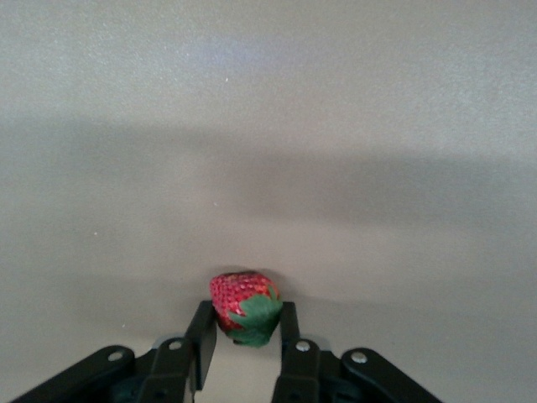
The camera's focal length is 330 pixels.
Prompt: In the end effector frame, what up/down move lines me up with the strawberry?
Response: 1.8 centimeters up

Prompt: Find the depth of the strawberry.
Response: Roughly 14.2 centimeters

